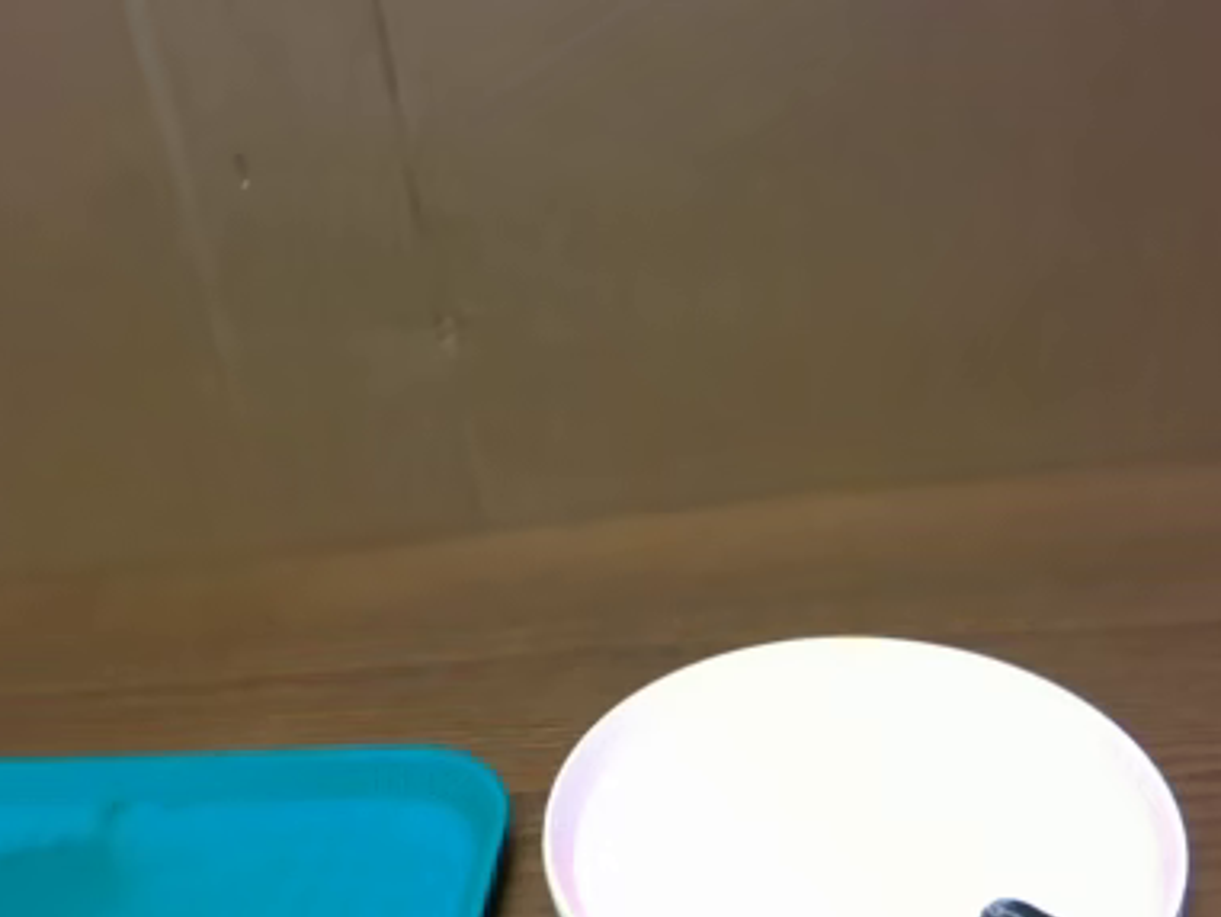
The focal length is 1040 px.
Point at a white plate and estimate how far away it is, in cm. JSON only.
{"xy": [863, 851], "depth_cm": 33.7}
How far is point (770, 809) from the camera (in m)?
0.36
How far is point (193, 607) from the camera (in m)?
0.64
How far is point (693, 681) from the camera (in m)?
0.40
